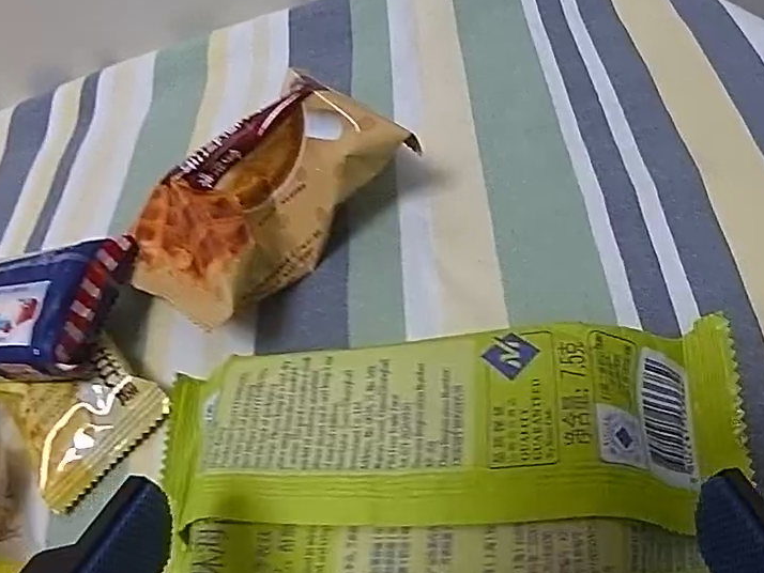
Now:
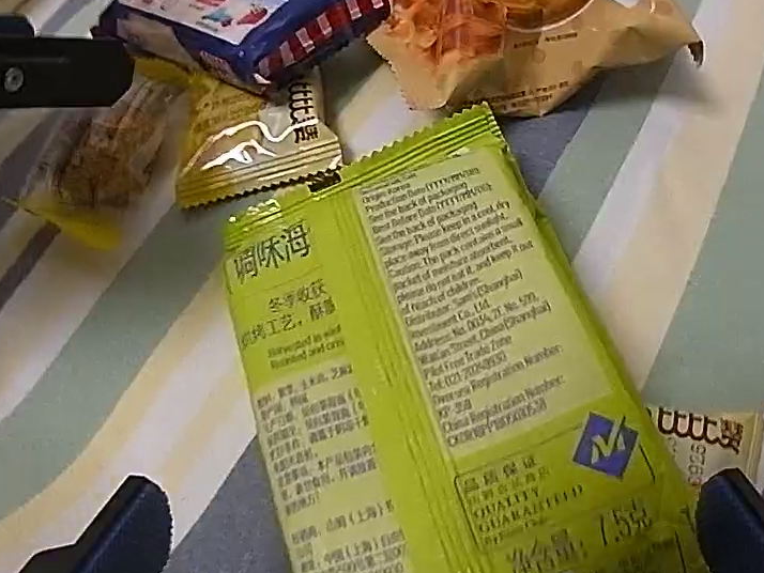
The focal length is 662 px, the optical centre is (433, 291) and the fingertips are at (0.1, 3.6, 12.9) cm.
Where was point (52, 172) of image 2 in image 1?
out of view
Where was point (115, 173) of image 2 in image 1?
out of view
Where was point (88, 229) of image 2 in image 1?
out of view
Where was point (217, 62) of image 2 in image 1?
[18, 367]
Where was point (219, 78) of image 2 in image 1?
[26, 380]
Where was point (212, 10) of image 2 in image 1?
out of view
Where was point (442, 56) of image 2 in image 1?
[206, 269]
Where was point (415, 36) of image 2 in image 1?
[173, 262]
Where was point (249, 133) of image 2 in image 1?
[79, 417]
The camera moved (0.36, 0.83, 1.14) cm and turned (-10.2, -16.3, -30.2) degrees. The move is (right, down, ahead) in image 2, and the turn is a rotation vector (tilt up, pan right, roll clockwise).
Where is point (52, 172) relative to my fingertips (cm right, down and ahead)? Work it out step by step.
Same point in image 1: out of view, so can't triangulate
Depth by eye ≈ 18.9 cm
Right of the camera ≈ -12.5 cm
Down from the camera ≈ -3.9 cm
From the fingertips = (right, down, depth) − fingertips = (-12.5, -3.9, 18.9) − (0.1, 3.6, 12.9) = (-12.6, -7.5, 6.0) cm
Is that point where the fingertips would close? no
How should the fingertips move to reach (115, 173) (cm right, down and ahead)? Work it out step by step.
Same point in image 1: out of view, so can't triangulate
Depth by eye ≈ 19.4 cm
Right of the camera ≈ -10.3 cm
Down from the camera ≈ -3.8 cm
From the fingertips = (right, down, depth) − fingertips = (-10.3, -3.8, 19.4) − (0.1, 3.6, 12.9) = (-10.4, -7.4, 6.5) cm
Is that point where the fingertips would close? no
